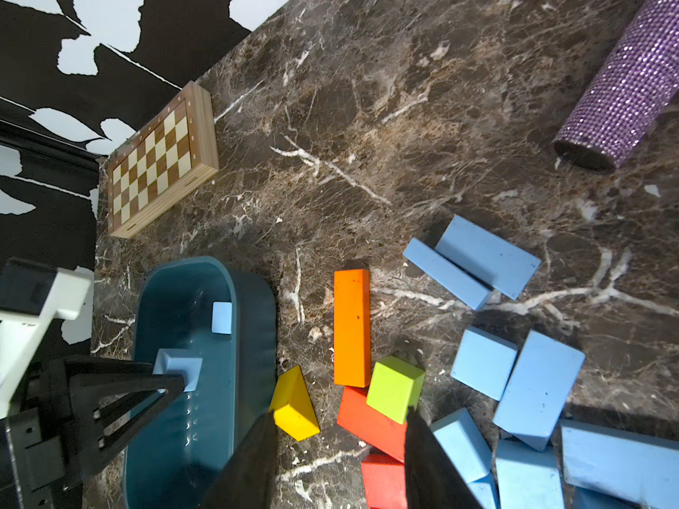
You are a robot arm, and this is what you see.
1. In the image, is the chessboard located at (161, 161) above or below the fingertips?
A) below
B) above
B
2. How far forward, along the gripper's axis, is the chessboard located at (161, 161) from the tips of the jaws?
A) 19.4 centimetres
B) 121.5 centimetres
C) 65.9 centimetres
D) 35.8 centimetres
D
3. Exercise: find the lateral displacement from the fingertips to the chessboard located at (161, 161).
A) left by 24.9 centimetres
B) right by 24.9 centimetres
A
